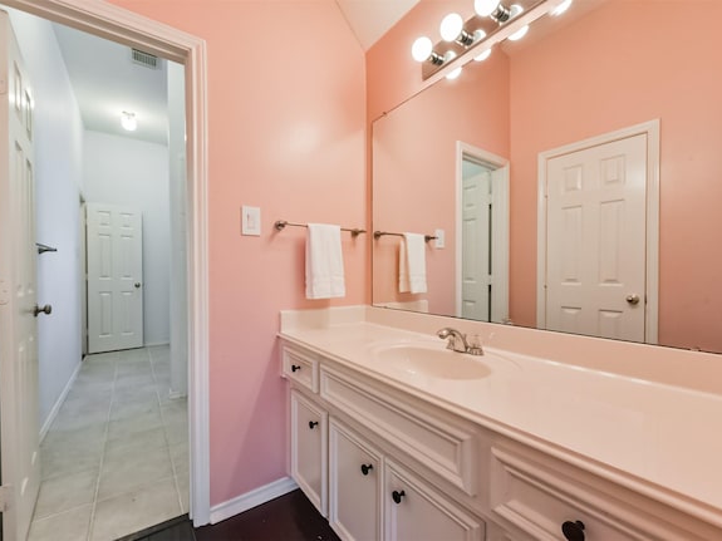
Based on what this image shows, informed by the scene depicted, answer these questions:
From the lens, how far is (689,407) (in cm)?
70

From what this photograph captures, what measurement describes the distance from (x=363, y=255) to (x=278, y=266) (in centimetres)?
52

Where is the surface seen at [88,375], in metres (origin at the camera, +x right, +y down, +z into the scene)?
(-2.60, 1.00, 2.91)

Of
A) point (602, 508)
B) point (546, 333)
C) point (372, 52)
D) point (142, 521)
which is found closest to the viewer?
point (602, 508)

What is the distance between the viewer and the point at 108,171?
155 inches

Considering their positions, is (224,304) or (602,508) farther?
(224,304)

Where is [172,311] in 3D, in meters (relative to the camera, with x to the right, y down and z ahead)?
(-1.53, 0.33, 2.50)

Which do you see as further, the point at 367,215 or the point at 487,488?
the point at 367,215

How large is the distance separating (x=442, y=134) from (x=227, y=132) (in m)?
0.96

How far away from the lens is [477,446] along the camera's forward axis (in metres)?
0.66

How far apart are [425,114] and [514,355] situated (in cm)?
116

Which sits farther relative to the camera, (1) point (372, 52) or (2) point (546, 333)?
(1) point (372, 52)

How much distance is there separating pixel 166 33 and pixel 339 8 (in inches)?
36.3

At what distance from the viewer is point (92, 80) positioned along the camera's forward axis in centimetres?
294

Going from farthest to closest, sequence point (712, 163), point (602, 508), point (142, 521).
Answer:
1. point (142, 521)
2. point (712, 163)
3. point (602, 508)

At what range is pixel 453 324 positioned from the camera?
4.37ft

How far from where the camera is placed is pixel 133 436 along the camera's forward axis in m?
1.90

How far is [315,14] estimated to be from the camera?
1.57 m

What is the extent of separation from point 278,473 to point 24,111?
1.92 meters

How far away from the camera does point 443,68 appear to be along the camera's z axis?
4.58 feet

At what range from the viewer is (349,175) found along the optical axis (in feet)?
5.60

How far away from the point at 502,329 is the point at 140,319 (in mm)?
4456

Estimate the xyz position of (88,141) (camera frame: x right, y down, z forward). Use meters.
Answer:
(-3.40, -1.62, 3.81)
